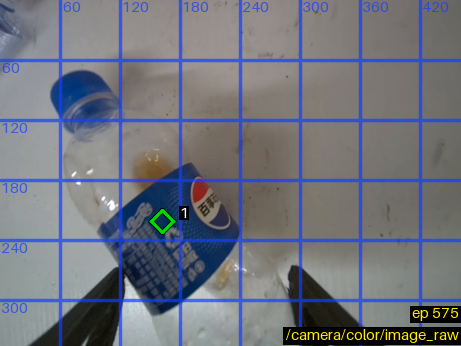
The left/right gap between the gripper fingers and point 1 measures 17 mm left.
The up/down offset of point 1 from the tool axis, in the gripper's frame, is 36 mm up.
